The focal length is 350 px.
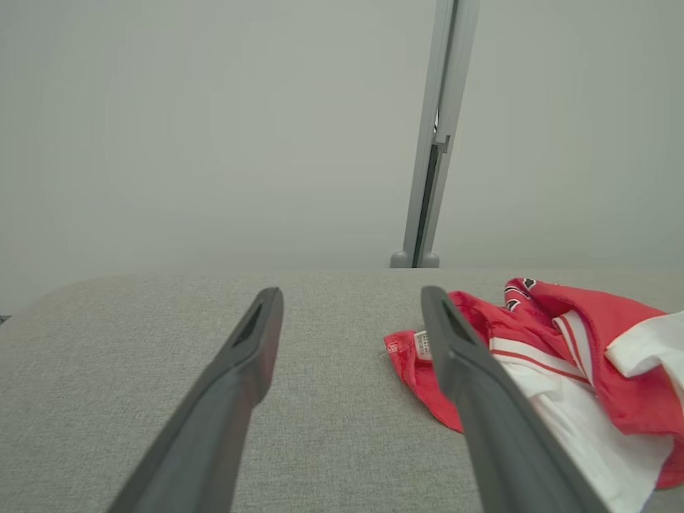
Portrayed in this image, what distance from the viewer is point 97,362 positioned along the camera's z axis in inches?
12.11

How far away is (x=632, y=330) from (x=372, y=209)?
557mm

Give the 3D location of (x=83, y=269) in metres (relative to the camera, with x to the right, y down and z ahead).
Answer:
(-0.568, 0.029, 0.783)

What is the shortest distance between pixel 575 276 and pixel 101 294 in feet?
2.063

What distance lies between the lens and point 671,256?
0.851m

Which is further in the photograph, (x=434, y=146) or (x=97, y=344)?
(x=434, y=146)

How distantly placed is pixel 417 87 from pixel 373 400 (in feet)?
1.960

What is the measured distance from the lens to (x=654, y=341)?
0.258 metres

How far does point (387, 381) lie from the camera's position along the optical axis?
0.285 m

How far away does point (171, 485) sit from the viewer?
0.054 metres

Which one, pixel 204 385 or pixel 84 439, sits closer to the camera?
pixel 204 385

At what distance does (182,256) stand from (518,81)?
77.5 centimetres

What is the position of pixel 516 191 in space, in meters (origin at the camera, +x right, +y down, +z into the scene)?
(0.386, -0.145, 0.756)

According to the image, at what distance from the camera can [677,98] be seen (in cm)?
67.2

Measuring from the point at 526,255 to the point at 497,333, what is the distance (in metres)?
0.656

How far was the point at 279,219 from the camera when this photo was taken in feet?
2.504

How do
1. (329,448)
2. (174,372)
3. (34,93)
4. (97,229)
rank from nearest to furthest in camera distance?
1. (329,448)
2. (174,372)
3. (34,93)
4. (97,229)

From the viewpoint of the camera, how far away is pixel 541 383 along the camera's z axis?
24.8 cm

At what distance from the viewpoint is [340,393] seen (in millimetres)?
275

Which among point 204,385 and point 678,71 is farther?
point 678,71

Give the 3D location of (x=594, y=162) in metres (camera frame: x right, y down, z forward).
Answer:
(0.552, -0.208, 0.731)

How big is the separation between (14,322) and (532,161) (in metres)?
0.880

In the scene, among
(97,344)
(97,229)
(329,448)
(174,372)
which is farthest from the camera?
(97,229)
